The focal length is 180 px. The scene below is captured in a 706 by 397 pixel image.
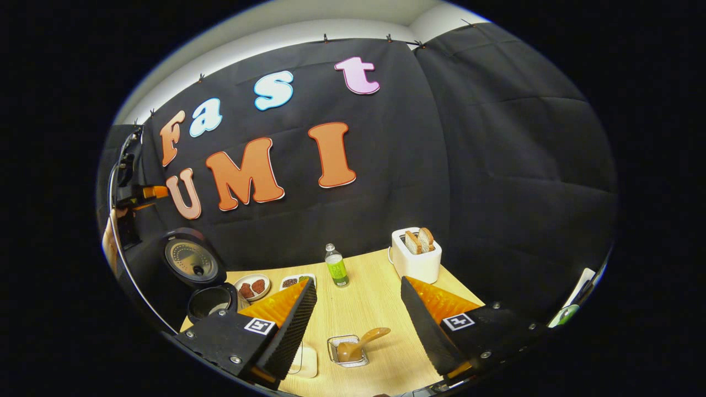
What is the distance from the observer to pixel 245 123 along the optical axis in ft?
1.98

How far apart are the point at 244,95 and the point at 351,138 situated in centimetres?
59.6

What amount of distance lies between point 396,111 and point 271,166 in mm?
634

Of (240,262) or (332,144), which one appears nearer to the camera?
(332,144)

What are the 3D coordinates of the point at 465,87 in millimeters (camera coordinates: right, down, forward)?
(493, -580, 496)

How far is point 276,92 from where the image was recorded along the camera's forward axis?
59.0 centimetres

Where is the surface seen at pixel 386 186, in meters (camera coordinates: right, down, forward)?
(0.145, -0.085, 0.800)

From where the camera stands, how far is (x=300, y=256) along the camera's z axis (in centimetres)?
84.2

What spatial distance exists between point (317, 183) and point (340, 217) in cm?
20.4

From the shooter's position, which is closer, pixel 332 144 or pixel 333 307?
pixel 333 307

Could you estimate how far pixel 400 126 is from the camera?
2.380ft

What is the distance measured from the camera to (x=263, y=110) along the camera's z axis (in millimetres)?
605

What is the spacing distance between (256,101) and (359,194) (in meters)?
0.71

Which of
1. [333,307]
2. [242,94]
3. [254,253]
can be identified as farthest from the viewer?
[254,253]

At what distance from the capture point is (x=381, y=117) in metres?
0.70

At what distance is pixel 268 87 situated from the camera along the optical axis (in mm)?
572

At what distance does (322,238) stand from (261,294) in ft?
1.40

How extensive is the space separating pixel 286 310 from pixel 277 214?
2.439ft

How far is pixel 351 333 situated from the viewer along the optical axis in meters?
0.37

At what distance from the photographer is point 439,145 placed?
777 mm

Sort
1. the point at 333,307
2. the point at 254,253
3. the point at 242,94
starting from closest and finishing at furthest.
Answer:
the point at 333,307 < the point at 242,94 < the point at 254,253

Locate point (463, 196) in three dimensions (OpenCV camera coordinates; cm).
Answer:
(53.2, -3.6, 74.9)

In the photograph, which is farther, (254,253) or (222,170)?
(254,253)
